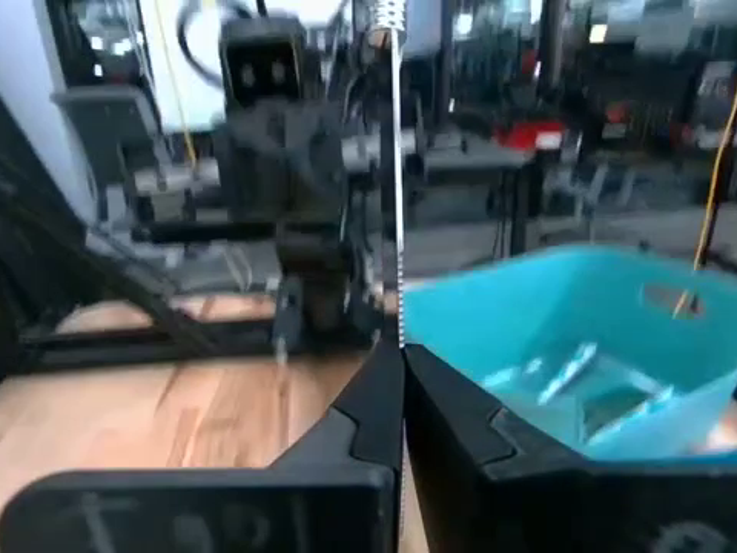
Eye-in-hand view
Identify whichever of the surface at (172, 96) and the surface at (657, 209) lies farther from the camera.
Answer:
The surface at (657, 209)
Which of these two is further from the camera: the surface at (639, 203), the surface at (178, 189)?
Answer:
The surface at (639, 203)
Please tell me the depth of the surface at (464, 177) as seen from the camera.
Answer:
94 centimetres
